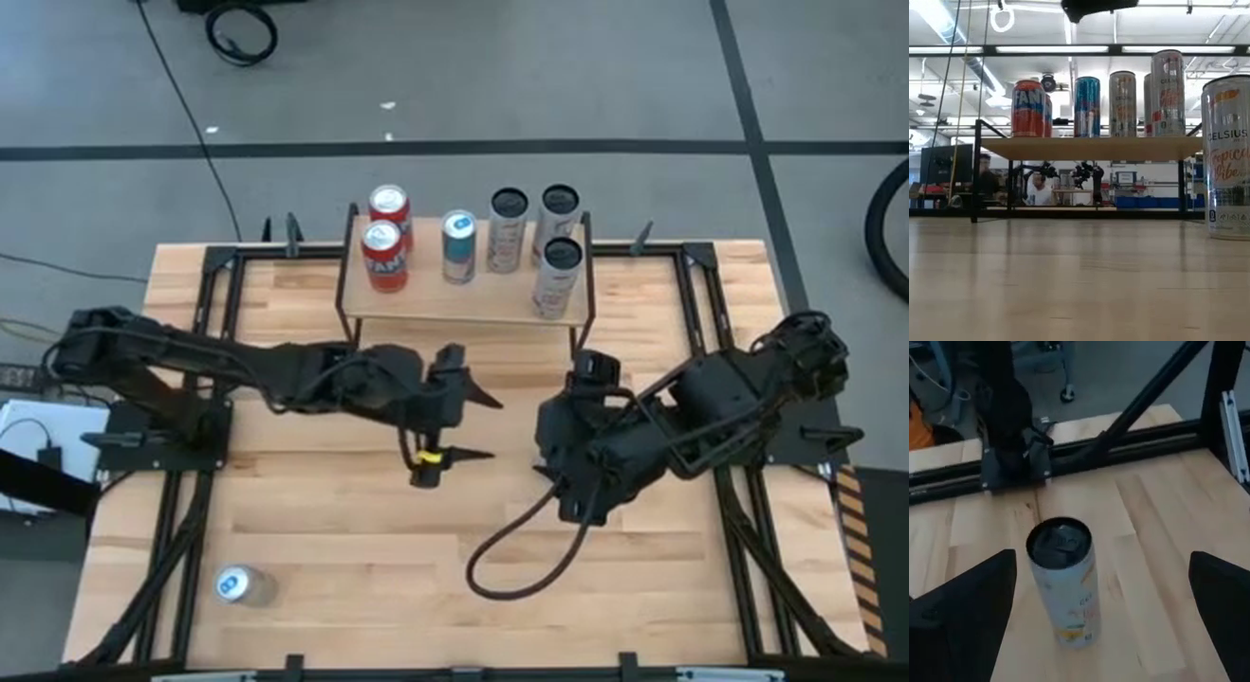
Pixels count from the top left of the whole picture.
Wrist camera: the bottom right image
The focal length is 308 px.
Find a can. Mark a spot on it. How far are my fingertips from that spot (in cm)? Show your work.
Where the fingertips would meet: at (1111, 568), depth ≈ 11.0 cm
Can: at (1061, 577), depth ≈ 23.9 cm
Ahead = object depth - fingertip depth = 23.9 - 11.0 = 12.9 cm
Right of the fingertips ≈ -2.7 cm
Down from the fingertips ≈ 3.0 cm
Distance = √(ahead² + right² + down²) = √(12.9² + (-2.7)² + 3.0²) = 13.5 cm
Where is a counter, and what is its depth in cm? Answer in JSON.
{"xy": [1158, 521], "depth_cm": 45.9}
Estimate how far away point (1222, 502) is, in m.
0.476
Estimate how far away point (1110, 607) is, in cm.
37.1
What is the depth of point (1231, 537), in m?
0.428
